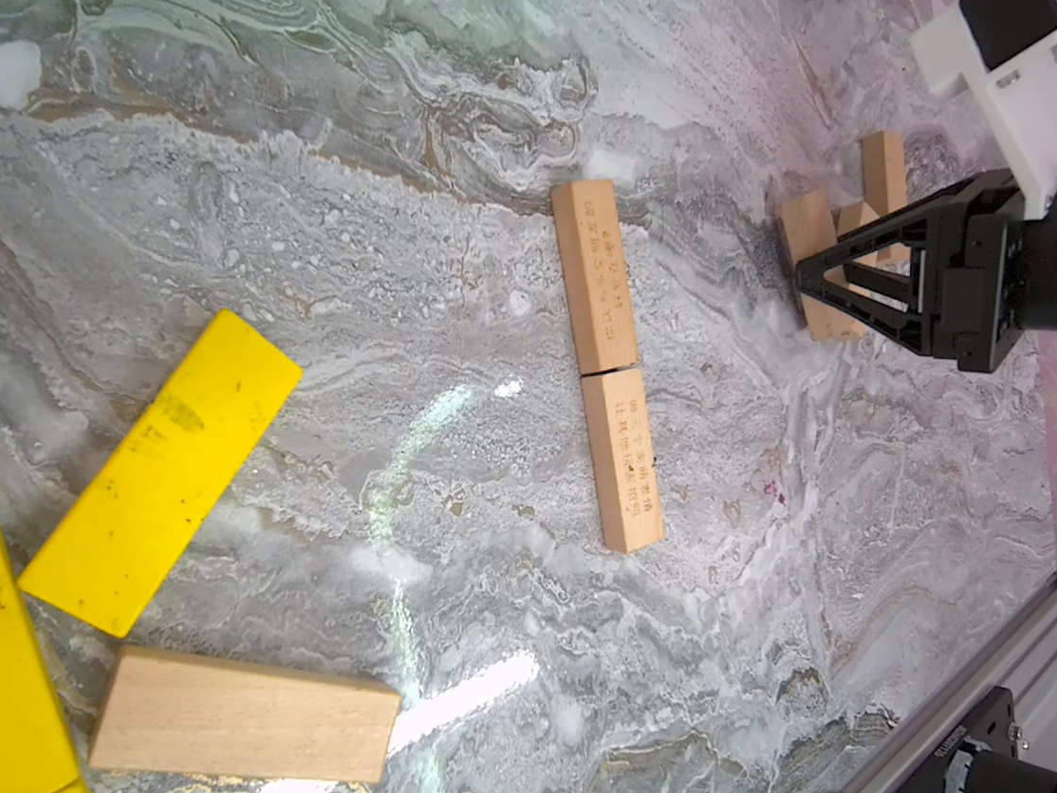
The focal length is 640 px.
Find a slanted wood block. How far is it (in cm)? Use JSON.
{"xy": [243, 713], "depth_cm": 19.5}
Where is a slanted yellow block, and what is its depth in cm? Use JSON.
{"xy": [164, 470], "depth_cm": 18.3}
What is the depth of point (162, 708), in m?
0.183
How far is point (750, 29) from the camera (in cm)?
35.0
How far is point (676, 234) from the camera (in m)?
0.319
